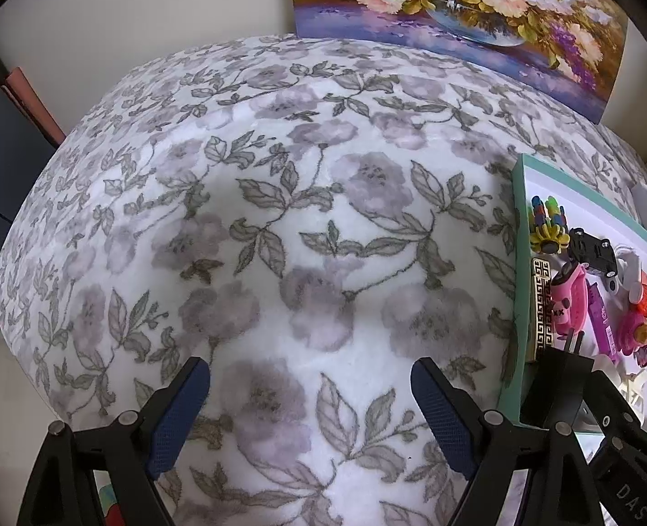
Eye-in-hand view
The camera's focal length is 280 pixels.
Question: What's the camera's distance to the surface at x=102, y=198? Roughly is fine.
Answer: 0.26 meters

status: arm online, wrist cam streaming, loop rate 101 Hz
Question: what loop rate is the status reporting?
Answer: 101 Hz

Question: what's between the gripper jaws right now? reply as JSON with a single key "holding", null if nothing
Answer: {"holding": null}

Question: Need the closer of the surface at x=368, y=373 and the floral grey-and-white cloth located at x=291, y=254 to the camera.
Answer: The surface at x=368, y=373

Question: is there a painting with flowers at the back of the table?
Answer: Yes, a flower painting is at the back.

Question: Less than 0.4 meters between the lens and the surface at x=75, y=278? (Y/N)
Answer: Y

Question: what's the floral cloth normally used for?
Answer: It's used to cover and protect a table.

